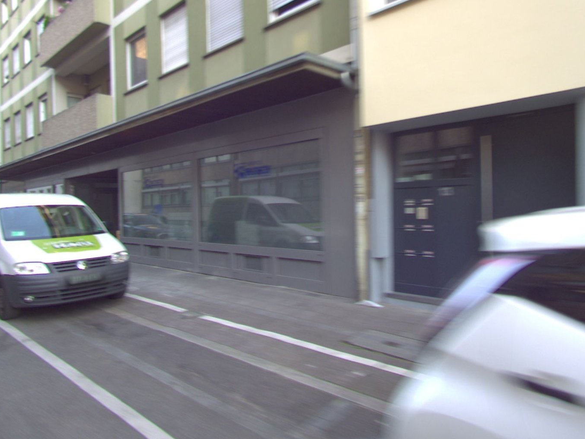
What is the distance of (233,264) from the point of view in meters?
8.18

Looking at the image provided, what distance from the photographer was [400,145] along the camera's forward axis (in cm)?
587

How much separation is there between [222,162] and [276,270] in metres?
2.45

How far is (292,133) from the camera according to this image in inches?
274

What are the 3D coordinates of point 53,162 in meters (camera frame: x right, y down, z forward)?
(-7.95, -1.85, 14.24)

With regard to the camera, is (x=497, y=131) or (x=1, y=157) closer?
(x=497, y=131)

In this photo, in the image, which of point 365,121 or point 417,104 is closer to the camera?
point 417,104

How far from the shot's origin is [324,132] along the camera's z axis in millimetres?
6478

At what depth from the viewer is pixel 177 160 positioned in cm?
946

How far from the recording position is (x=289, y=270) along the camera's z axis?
23.4ft

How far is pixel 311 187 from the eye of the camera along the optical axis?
22.4ft

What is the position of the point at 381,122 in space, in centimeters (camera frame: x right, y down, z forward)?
(112, -119, 542)

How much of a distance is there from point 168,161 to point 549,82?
770 centimetres

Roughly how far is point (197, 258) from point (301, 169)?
11.1 ft

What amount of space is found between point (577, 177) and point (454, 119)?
1.42 m

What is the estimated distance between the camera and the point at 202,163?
9029 mm

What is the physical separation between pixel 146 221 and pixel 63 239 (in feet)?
14.0

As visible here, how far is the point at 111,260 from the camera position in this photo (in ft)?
21.1

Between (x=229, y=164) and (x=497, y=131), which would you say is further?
(x=229, y=164)

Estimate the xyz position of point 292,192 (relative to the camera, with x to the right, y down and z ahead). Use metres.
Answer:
(-0.01, -0.43, 7.12)

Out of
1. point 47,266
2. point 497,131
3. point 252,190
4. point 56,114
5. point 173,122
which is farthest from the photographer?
point 56,114

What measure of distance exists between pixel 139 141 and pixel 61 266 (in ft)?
16.9

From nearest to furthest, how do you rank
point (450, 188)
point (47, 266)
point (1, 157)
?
point (450, 188), point (47, 266), point (1, 157)
